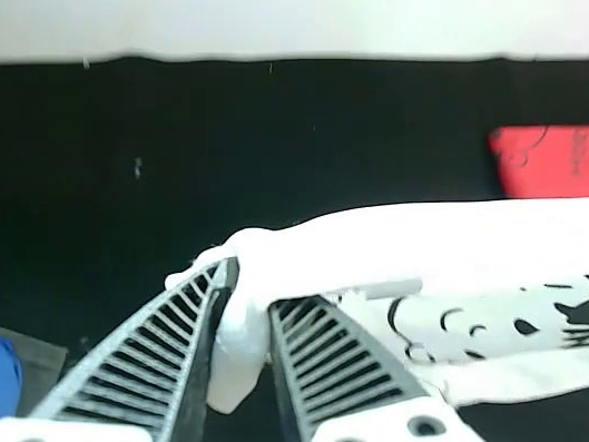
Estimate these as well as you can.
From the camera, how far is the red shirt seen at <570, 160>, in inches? 20.1 in
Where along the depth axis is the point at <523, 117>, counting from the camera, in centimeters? 56.0 cm
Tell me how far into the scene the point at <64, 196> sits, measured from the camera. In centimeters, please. 50.3 cm
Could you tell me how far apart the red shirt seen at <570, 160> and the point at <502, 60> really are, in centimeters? 16.8 cm
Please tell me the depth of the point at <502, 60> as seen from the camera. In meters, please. 0.608 m
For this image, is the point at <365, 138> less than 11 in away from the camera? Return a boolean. false
